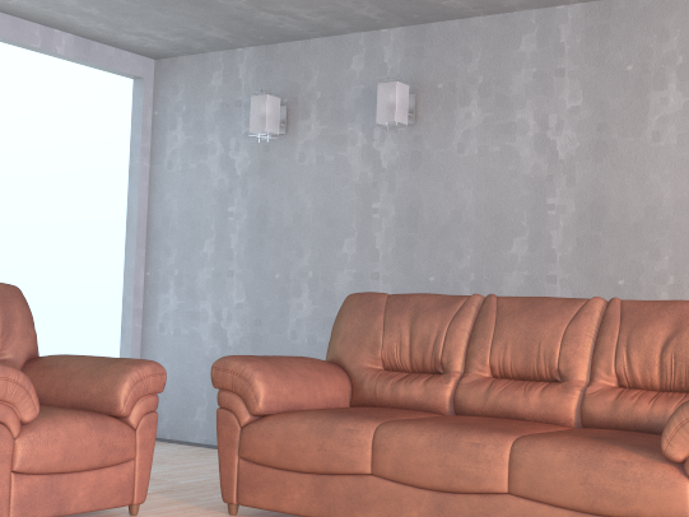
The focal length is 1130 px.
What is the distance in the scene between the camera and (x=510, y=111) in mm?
5937

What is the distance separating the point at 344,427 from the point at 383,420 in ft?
0.50

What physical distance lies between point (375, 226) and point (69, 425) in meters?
2.64

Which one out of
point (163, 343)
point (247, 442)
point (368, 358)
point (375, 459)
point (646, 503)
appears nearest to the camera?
point (646, 503)

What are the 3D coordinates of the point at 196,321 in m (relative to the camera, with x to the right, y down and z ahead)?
(-0.93, 0.40, 7.04)

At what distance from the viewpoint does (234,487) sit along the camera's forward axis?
15.0ft

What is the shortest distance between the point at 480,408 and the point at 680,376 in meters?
0.80

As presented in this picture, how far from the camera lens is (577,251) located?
5.68 meters

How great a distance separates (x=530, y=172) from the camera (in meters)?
5.85

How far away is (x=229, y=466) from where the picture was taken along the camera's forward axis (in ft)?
15.0

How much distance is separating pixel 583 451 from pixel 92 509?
1.85 meters

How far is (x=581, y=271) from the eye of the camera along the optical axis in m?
5.66

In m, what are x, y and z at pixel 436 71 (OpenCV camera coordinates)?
(0.50, -1.01, 6.20)

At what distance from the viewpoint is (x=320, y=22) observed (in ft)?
20.7

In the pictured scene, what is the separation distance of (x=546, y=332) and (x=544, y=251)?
121cm

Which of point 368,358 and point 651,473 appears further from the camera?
point 368,358

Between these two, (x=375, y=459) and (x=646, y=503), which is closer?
(x=646, y=503)

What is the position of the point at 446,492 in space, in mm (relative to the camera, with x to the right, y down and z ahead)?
(366, 840, 4046)

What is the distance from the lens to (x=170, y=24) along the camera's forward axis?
6.49 meters

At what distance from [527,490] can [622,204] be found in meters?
2.14

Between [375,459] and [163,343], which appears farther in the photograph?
[163,343]

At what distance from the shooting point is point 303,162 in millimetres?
6660

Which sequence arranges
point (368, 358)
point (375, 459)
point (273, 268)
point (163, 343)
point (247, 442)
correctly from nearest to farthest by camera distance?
1. point (375, 459)
2. point (247, 442)
3. point (368, 358)
4. point (273, 268)
5. point (163, 343)
